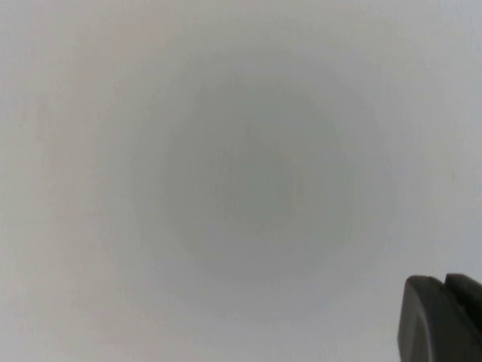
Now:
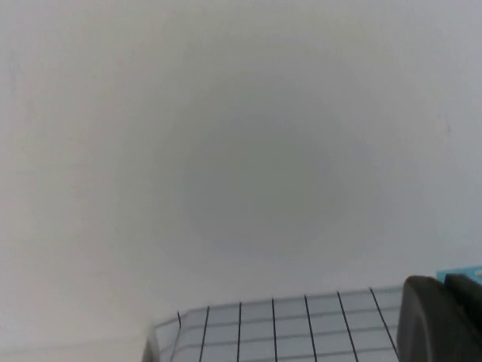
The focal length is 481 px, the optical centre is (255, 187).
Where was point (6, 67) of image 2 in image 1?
[40, 107]
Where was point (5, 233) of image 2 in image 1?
[16, 271]
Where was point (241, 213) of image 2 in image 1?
[251, 253]
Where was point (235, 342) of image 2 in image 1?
out of view
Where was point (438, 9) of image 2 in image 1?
[431, 53]
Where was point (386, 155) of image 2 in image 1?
[394, 192]
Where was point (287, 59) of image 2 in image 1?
[294, 99]
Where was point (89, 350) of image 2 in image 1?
out of view
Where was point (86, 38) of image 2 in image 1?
[114, 81]
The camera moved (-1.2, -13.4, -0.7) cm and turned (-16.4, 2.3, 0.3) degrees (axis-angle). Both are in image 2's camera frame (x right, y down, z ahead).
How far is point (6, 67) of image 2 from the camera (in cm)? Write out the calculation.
Same point in image 1: (40, 107)
Lens distortion: small
Corrected for the turn = (40, 107) rotated by (16.4, -2.3, -0.3) degrees = (-7, -48)
Parallax in y = -48 - 67 = -115 px
Pixels from centre = -48 - 187 = -235 px
Depth = (focal length * move down - pixels from centre * move ahead) / parallax = (481 * (-13.4) - (-235) * (-0.7)) / (-115) = (-6445.4 - 164.5) / (-115) = -6609.9 / (-115) = 57.5 cm
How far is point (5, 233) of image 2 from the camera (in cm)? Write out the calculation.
Same point in image 1: (16, 271)
Lens distortion: small
Corrected for the turn = (16, 271) rotated by (16.4, -2.3, -0.3) degrees = (-6, 134)
Parallax in y = 134 - 233 = -99 px
Pixels from centre = 134 - 187 = -53 px
Depth = (focal length * move down - pixels from centre * move ahead) / parallax = (481 * (-13.4) - (-53) * (-0.7)) / (-99) = (-6445.4 - 37.1) / (-99) = -6482.5 / (-99) = 65.5 cm
